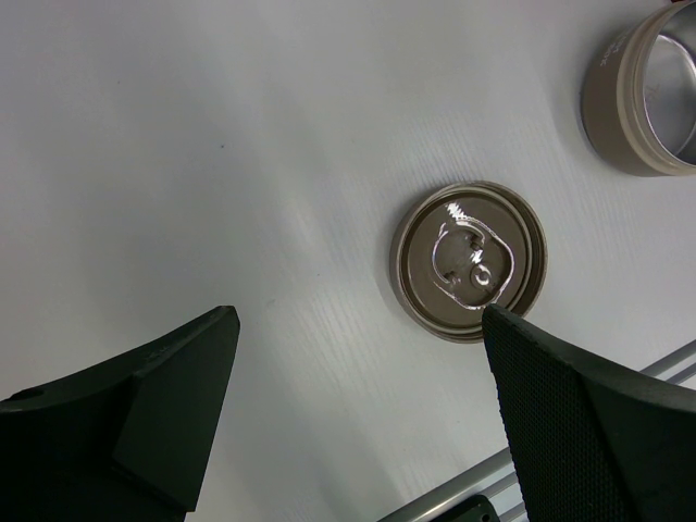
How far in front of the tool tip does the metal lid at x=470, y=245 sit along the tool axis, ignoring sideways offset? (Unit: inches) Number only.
5.0
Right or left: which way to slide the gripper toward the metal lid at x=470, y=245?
right
